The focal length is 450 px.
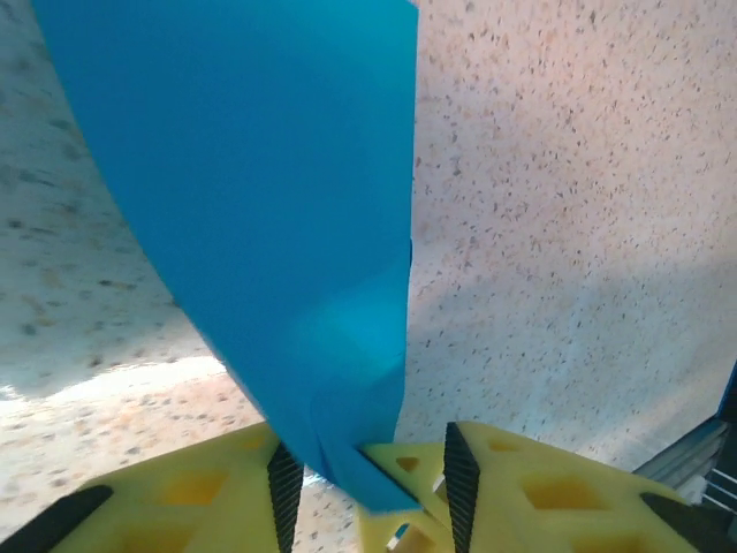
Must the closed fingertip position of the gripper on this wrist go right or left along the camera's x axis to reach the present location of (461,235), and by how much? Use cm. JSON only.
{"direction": "right", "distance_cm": 3.3}

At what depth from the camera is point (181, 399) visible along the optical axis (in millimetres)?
121

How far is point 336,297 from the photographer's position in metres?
0.132

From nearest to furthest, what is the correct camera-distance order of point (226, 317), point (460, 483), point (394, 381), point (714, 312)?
point (460, 483)
point (226, 317)
point (394, 381)
point (714, 312)

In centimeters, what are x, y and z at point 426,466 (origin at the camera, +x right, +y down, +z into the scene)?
(1.6, 5.1, 12.0)

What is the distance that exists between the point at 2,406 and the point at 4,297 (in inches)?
0.98

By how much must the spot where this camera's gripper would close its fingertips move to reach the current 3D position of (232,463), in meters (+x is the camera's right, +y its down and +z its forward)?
(-0.023, -0.005, -0.022)

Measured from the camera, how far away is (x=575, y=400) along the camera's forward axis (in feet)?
0.867

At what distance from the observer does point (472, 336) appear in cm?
18.7

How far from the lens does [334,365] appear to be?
13.5 cm

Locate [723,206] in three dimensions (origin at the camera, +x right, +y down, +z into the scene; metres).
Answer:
(0.252, -0.049, 0.314)

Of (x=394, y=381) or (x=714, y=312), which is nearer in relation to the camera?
(x=394, y=381)

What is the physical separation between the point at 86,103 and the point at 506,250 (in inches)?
5.88

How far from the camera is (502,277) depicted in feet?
0.614

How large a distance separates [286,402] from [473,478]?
66 millimetres

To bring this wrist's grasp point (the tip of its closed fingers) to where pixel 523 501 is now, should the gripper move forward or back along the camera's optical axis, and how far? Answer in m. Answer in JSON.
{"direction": "back", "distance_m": 0.032}

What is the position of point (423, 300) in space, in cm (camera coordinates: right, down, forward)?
(2.0, 0.9, 16.4)

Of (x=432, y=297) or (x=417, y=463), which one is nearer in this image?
(x=417, y=463)

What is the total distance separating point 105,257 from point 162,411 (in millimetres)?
45

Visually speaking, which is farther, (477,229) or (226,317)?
(477,229)

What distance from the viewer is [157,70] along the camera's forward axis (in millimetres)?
91

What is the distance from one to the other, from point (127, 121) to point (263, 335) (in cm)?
6.0

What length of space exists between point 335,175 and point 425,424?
4.50 inches

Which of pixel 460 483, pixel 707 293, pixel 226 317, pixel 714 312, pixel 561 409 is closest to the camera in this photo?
pixel 460 483

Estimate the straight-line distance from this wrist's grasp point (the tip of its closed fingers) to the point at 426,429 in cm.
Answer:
10.2

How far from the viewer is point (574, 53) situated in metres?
0.173

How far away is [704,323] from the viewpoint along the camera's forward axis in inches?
14.37
